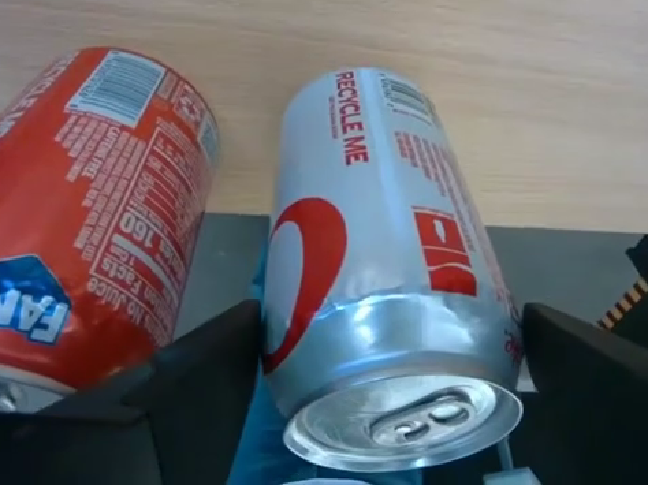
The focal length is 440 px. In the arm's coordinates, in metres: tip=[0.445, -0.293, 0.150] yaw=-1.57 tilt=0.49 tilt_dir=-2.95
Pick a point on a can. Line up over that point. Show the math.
Can: at (393, 359)
Where the gripper would land: (393, 320)
Gap right in the picture ≈ -0.004 m
Gap up in the picture ≈ 0.015 m, ignoring height (the point only appears below the landing spot because of the viewpoint)
Picture right, in the arm's axes = (cos(yaw), sin(yaw)) = (cos(-1.57), sin(-1.57)) = (0.001, -1.000)
Picture up, in the arm's axes = (-sin(yaw), cos(yaw)) = (1.000, 0.001)
Move = gap right * picture right + gap up * picture up = -0.004 * (0.001, -1.000) + 0.015 * (1.000, 0.001) = (0.015, 0.004) m
Goal = tip + move = (0.445, -0.293) + (0.015, 0.004) = (0.460, -0.289) m
Distance to move = sqrt(0.015^2 + 0.004^2) = 0.016 m
Lined up already (within 0.02 m)? 0.016 < 0.02, so yes
